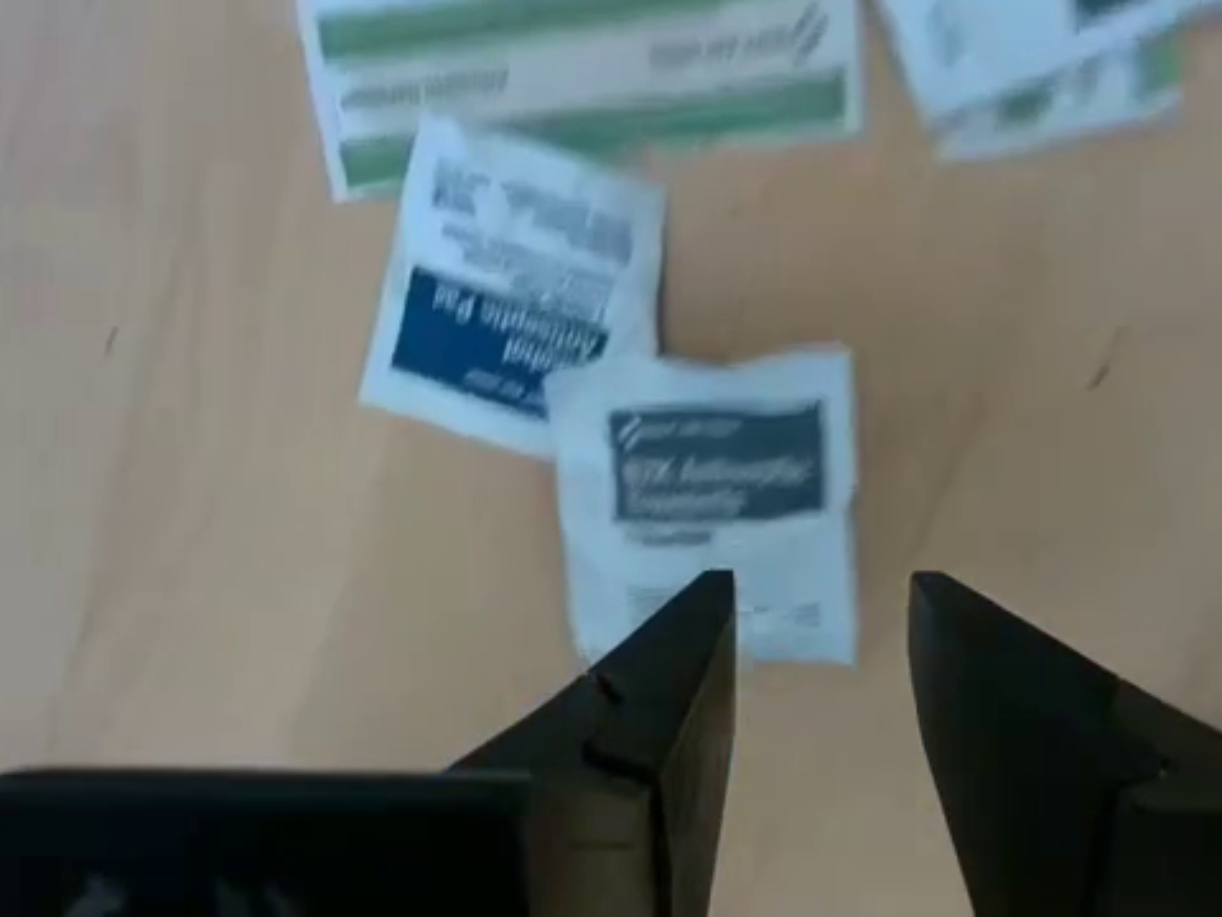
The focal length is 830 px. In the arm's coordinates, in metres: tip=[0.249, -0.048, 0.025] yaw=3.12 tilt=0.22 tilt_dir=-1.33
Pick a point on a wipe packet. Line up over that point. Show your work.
Wipe packet: pixel (703, 449)
Where the gripper would land: (791, 556)
Error right in the picture ≈ -0.014 m
Error up in the picture ≈ 0.019 m
Picture right, in the arm's axes = (cos(yaw), sin(yaw)) = (cos(3.12), sin(3.12)) = (-1.000, 0.022)
Picture up, in the arm's axes = (-sin(yaw), cos(yaw)) = (-0.022, -1.000)
Move = error right × picture right + error up × picture up = -0.014 × (-1.000, 0.022) + 0.019 × (-0.022, -1.000) = (0.014, -0.019) m
New position = tip + move = (0.249, -0.048) + (0.014, -0.019) = (0.263, -0.067) m
Length of the move = √(0.014² + (-0.019)²) = 0.024 m
Lined up to begin with (within 0.02 m)? 0.024 ≥ 0.02, so no
